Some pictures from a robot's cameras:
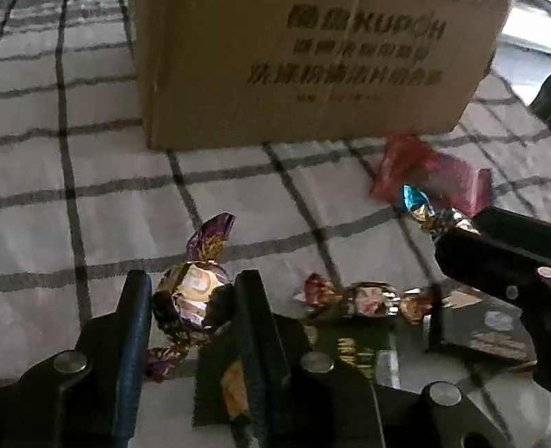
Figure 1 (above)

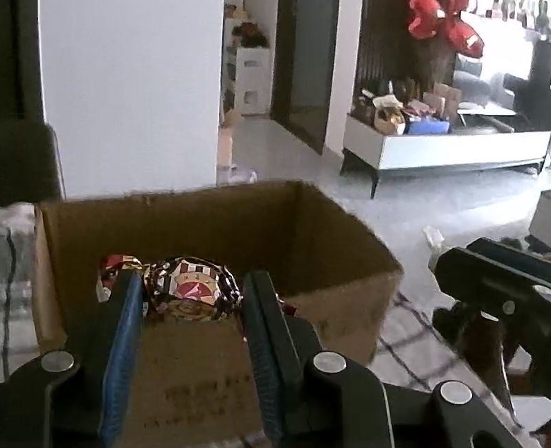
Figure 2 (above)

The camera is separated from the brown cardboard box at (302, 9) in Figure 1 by 18.4 centimeters.
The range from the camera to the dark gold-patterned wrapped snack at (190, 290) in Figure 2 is 12.1 centimeters.
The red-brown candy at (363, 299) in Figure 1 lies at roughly 18.5 centimeters from the camera.
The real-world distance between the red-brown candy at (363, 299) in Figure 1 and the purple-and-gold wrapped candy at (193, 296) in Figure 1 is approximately 9.3 centimeters.
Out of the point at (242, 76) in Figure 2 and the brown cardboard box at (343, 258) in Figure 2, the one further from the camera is the point at (242, 76) in Figure 2.
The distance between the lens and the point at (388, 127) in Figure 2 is 224.0 centimeters.
